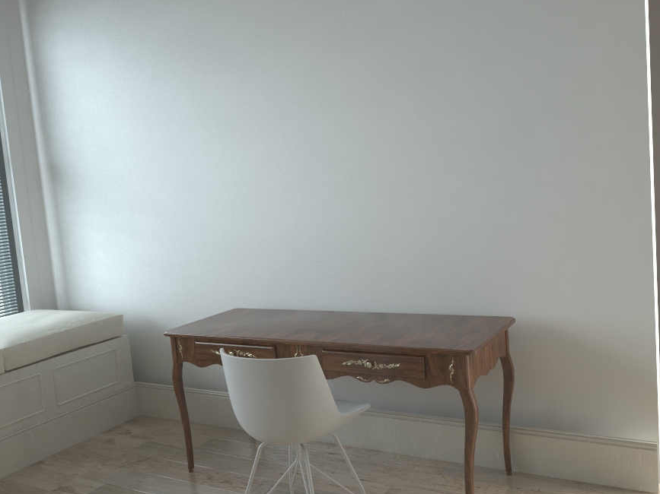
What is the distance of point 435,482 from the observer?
2.79m

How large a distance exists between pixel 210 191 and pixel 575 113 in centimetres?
185

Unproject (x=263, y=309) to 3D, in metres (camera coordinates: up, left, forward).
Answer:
(-0.31, 0.33, 3.36)

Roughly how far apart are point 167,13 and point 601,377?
2757 millimetres

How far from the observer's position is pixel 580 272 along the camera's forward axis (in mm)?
2694

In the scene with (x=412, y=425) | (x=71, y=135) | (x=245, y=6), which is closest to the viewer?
(x=412, y=425)

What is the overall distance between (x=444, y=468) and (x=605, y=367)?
0.80 metres

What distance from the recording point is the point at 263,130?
3.36 m

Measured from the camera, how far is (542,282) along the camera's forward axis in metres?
2.77

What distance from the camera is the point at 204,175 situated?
3582mm

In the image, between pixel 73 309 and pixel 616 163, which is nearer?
pixel 616 163

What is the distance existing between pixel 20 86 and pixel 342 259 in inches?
96.3

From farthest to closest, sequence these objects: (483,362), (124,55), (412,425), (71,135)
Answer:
(71,135), (124,55), (412,425), (483,362)

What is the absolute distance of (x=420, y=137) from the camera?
9.69 ft

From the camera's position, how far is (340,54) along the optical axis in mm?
3096

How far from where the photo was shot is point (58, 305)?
4321 mm

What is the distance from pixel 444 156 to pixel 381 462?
4.53 ft

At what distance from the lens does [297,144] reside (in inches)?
129

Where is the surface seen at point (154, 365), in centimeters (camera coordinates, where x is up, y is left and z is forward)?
(-70, 104, 395)

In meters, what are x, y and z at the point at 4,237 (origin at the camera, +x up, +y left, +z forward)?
(0.06, 2.00, 4.09)

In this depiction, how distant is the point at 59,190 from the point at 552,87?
2.98 metres

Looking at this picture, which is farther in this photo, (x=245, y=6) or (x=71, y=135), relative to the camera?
(x=71, y=135)

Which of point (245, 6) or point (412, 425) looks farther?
point (245, 6)
